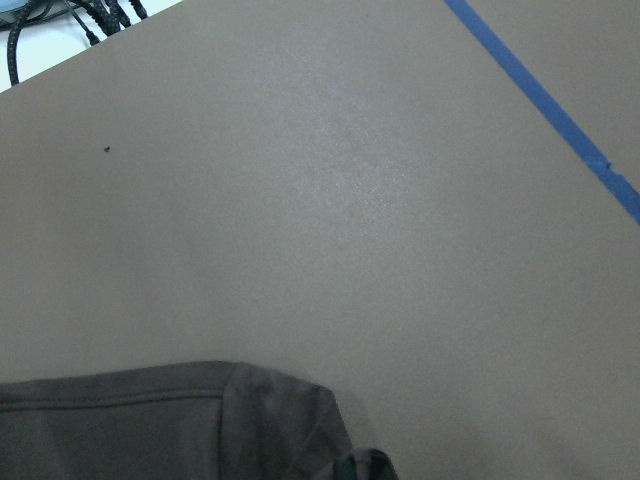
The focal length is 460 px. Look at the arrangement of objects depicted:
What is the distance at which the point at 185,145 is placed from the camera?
0.849 feet

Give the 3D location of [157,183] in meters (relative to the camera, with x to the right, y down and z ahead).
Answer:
(-0.089, -0.030, 0.252)

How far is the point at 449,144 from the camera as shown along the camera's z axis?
0.787 feet

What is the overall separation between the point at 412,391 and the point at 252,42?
218 millimetres

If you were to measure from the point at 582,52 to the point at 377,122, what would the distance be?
0.389 ft

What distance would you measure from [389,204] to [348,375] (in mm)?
85

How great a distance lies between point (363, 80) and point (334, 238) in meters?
0.097

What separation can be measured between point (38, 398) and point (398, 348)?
0.169m

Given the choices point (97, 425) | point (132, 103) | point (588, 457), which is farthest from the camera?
point (132, 103)

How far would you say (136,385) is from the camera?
21.3 centimetres

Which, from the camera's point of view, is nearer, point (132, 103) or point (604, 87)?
point (604, 87)

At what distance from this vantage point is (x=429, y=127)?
24.5 centimetres

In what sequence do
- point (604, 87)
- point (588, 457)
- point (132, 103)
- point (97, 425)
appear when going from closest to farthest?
point (588, 457) < point (97, 425) < point (604, 87) < point (132, 103)

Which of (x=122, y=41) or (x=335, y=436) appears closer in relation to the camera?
(x=335, y=436)

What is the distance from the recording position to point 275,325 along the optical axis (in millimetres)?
216

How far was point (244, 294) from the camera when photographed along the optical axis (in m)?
0.223

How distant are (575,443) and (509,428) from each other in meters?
0.025

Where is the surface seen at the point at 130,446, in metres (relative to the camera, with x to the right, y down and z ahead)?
(-0.084, 0.091, 0.203)

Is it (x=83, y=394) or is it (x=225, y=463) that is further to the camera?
(x=83, y=394)

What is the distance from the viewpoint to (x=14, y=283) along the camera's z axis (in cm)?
24.0

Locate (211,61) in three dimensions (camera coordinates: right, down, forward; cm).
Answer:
(-6.6, -10.7, 27.9)

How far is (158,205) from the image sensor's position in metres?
0.247

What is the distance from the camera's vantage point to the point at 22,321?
0.232 meters
